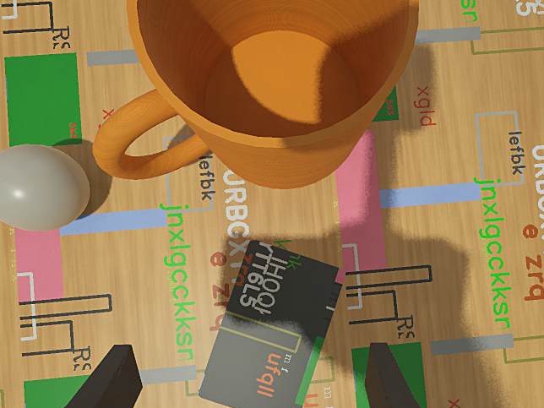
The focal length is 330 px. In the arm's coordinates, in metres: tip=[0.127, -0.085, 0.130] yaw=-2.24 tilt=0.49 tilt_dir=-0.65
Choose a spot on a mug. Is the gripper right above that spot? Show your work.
Mug: at (259, 84)
Spot straight below the gripper: (272, 307)
Error right in the picture ≈ -0.008 m
Error up in the picture ≈ 0.118 m
Picture right, in the arm's axes = (cos(yaw), sin(yaw)) = (cos(-2.24), sin(-2.24)) = (-0.620, -0.784)
Picture up, in the arm's axes = (-sin(yaw), cos(yaw)) = (0.784, -0.620)
Move = error right × picture right + error up × picture up = -0.008 × (-0.620, -0.784) + 0.118 × (0.784, -0.620) = (0.097, -0.067) m
New position = tip + move = (0.127, -0.085) + (0.097, -0.067) = (0.224, -0.152) m
Length of the move = √(0.097² + (-0.067)²) = 0.118 m
Lined up (within 0.02 m)? 0.118 ≥ 0.02, so no
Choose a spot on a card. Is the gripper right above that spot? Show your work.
Card: at (272, 333)
Spot straight below the gripper: (272, 307)
Error right in the picture ≈ 0.000 m
Error up in the picture ≈ -0.014 m
Picture right, in the arm's axes = (cos(yaw), sin(yaw)) = (cos(-2.24), sin(-2.24)) = (-0.620, -0.784)
Picture up, in the arm's axes = (-sin(yaw), cos(yaw)) = (0.784, -0.620)
Move = error right × picture right + error up × picture up = 0.000 × (-0.620, -0.784) + (-0.014) × (0.784, -0.620) = (-0.011, 0.009) m
New position = tip + move = (0.127, -0.085) + (-0.011, 0.009) = (0.116, -0.076) m
Length of the move = √((-0.011)² + 0.009²) = 0.014 m
Lined up (within 0.02 m)? 0.014 < 0.02, so yes
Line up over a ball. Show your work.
Ball: at (40, 187)
Spot straight below the gripper: (272, 307)
Error right in the picture ≈ -0.094 m
Error up in the picture ≈ 0.057 m
Picture right, in the arm's axes = (cos(yaw), sin(yaw)) = (cos(-2.24), sin(-2.24)) = (-0.620, -0.784)
Picture up, in the arm's axes = (-sin(yaw), cos(yaw)) = (0.784, -0.620)
Move = error right × picture right + error up × picture up = -0.094 × (-0.620, -0.784) + 0.057 × (0.784, -0.620) = (0.103, 0.038) m
New position = tip + move = (0.127, -0.085) + (0.103, 0.038) = (0.230, -0.047) m
Length of the move = √(0.103² + 0.038²) = 0.110 m
Already lined up (within 0.02 m)? 0.110 ≥ 0.02, so no
